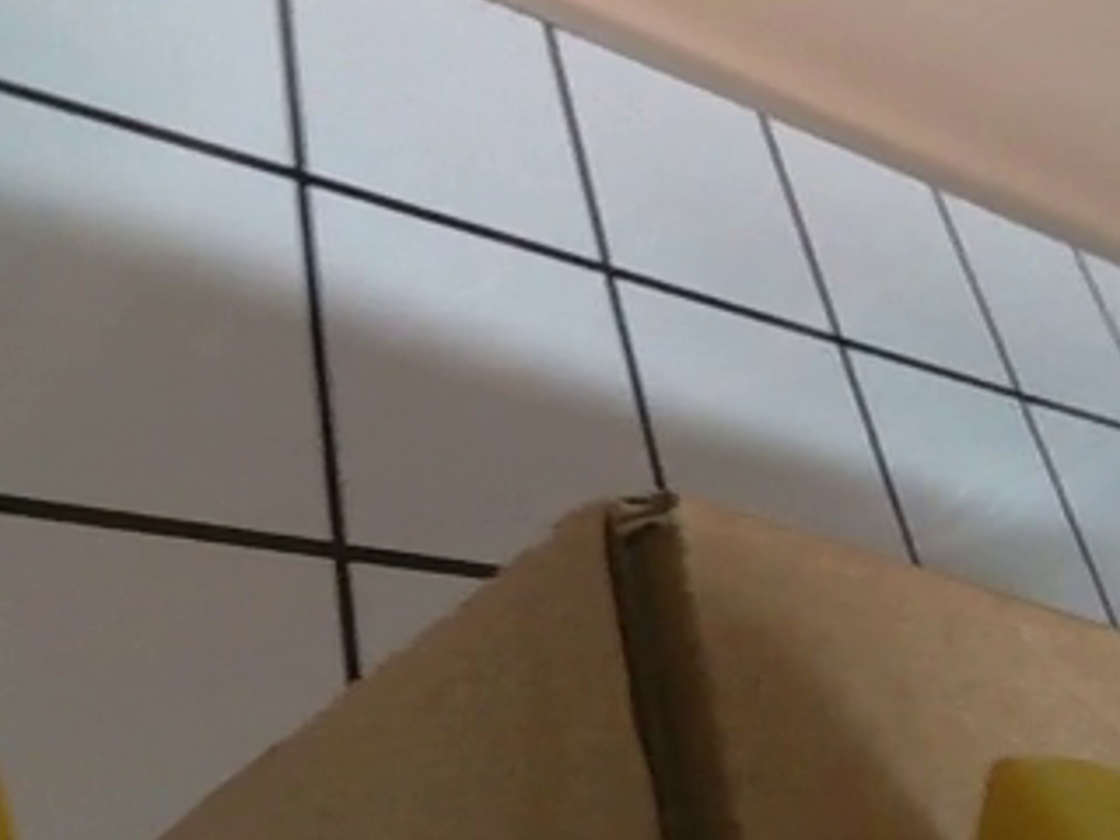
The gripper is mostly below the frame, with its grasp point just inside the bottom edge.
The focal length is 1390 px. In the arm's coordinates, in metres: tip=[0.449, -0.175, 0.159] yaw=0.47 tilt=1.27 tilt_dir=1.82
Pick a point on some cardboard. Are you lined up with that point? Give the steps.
Cardboard: pixel (897, 698)
Where the gripper would land, going straight down: below the picture
Error right in the picture ≈ 0.027 m
Error up in the picture ≈ 0.011 m
Picture right, in the arm's axes = (cos(yaw), sin(yaw)) = (cos(0.47), sin(0.47)) = (0.892, 0.453)
Picture up, in the arm's axes = (-sin(yaw), cos(yaw)) = (-0.453, 0.892)
Move = error right × picture right + error up × picture up = 0.027 × (0.892, 0.453) + 0.011 × (-0.453, 0.892) = (0.019, 0.022) m
Target = tip + move = (0.449, -0.175) + (0.019, 0.022) = (0.468, -0.153) m
Length of the move = √(0.019² + 0.022²) = 0.029 m
Lined up (within 0.02 m)? 0.029 ≥ 0.02, so no
